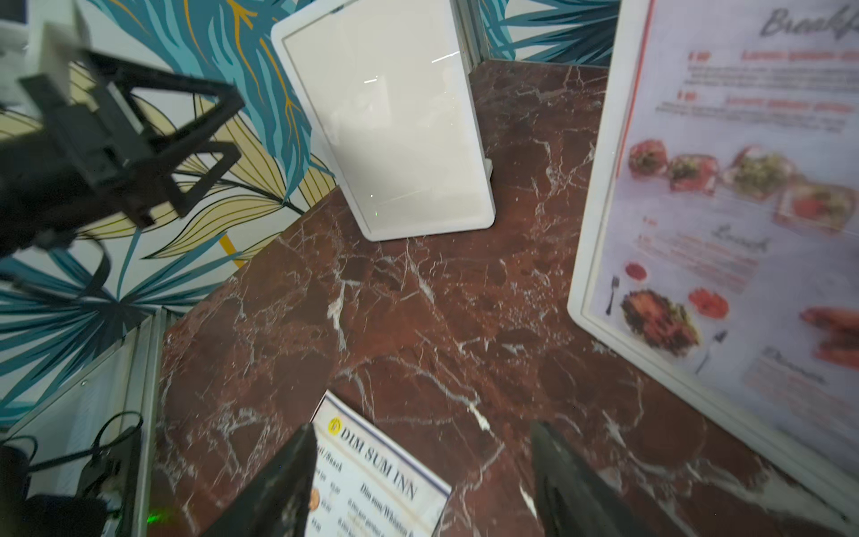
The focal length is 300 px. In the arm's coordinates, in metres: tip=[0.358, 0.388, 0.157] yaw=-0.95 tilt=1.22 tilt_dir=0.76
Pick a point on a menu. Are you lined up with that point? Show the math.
Menu: at (726, 282)
Where the gripper would land, going straight down: (501, 498)
Offset right in the picture ≈ 0.127 m
Offset up in the picture ≈ 0.060 m
Picture right, in the arm's axes = (cos(yaw), sin(yaw)) = (cos(-0.95), sin(-0.95)) = (0.582, -0.813)
Picture up, in the arm's axes = (-sin(yaw), cos(yaw)) = (0.813, 0.582)
Move = offset right × picture right + offset up × picture up = 0.127 × (0.582, -0.813) + 0.060 × (0.813, 0.582) = (0.123, -0.068) m
Goal = tip + move = (0.358, 0.388) + (0.123, -0.068) = (0.481, 0.320) m
Length of the move = √(0.123² + (-0.068)²) = 0.141 m
Lined up (within 0.02 m)? 0.141 ≥ 0.02, so no
